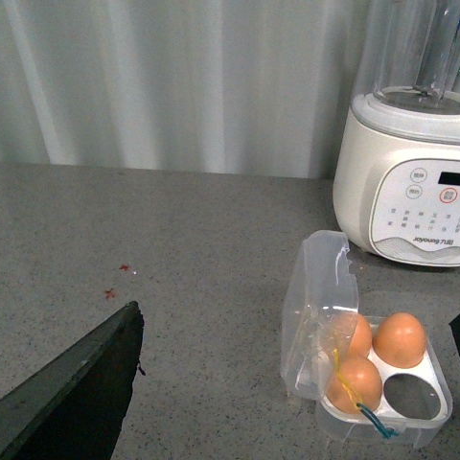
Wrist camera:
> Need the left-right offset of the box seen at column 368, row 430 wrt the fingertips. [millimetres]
69 millimetres right
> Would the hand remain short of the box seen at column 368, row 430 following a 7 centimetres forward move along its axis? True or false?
true
